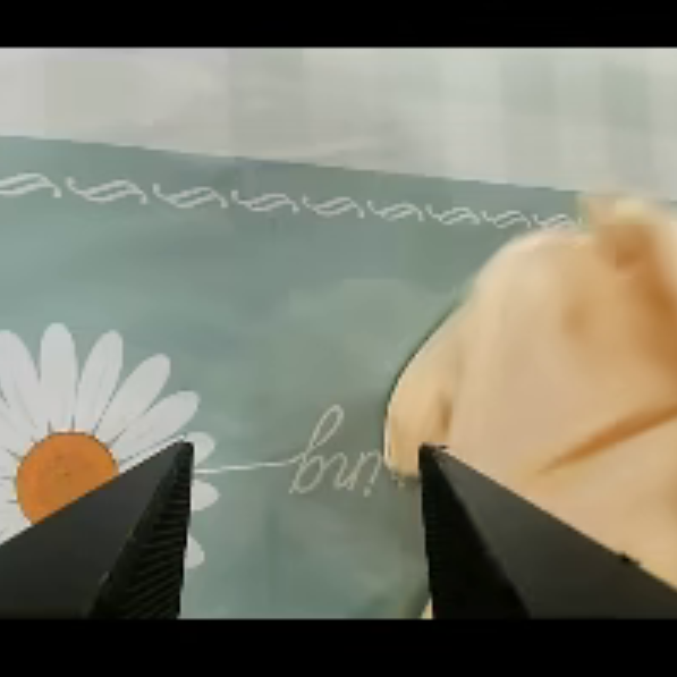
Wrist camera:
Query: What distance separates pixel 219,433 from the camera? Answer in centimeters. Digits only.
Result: 33.6
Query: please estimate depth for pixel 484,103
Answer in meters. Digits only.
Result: 0.425
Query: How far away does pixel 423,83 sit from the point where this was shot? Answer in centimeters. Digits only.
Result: 40.6
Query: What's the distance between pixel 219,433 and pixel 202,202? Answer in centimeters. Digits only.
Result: 9.7
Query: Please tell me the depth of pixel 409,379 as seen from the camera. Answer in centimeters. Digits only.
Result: 38.4
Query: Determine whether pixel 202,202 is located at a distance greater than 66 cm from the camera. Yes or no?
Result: no
